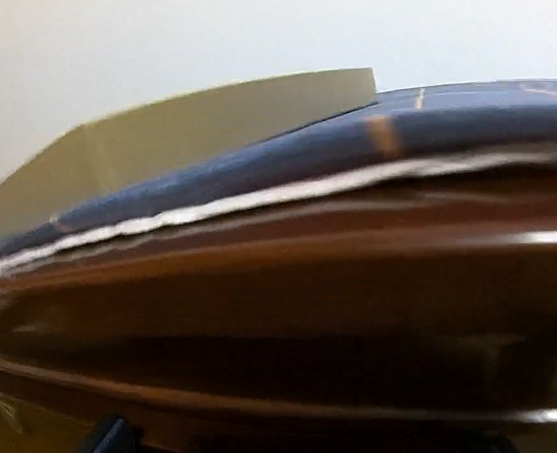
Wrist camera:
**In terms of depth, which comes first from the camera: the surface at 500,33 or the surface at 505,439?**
The surface at 505,439.

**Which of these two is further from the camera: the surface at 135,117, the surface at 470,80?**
The surface at 470,80.

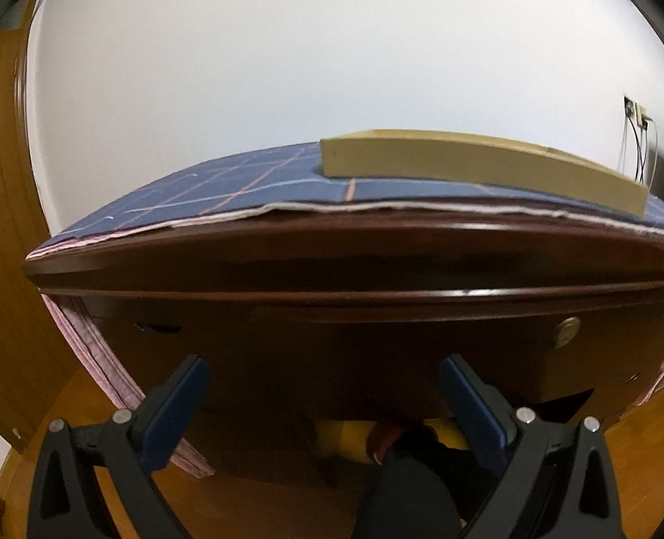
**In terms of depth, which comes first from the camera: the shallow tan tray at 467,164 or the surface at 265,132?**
The shallow tan tray at 467,164.

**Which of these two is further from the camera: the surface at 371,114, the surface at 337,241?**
The surface at 371,114.

